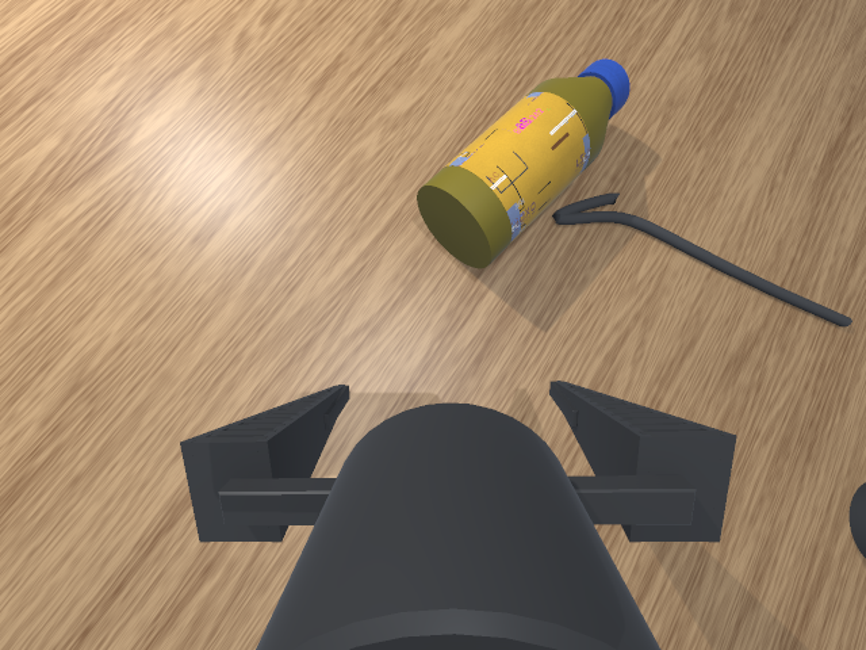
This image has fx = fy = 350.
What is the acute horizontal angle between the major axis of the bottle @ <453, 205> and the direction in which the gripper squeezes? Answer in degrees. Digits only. 45
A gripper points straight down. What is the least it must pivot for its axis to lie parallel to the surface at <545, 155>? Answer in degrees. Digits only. 69
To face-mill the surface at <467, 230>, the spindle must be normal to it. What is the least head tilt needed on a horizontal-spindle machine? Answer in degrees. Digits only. 0
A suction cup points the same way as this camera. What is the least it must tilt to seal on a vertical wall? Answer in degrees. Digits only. 78
